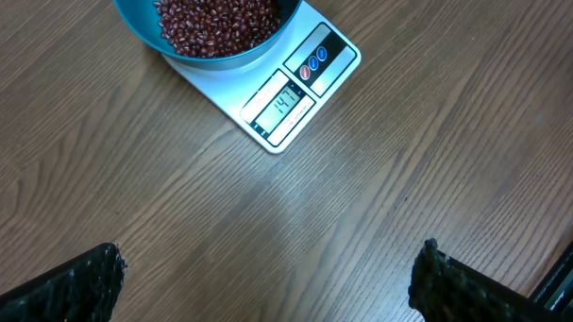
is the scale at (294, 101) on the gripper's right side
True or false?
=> True
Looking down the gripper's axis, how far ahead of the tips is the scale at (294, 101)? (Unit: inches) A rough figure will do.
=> ~10in
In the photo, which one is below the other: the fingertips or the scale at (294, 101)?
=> The fingertips
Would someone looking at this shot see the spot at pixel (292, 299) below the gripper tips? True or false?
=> True
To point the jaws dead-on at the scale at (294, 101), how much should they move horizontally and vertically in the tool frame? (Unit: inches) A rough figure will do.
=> 1in right; 1in down
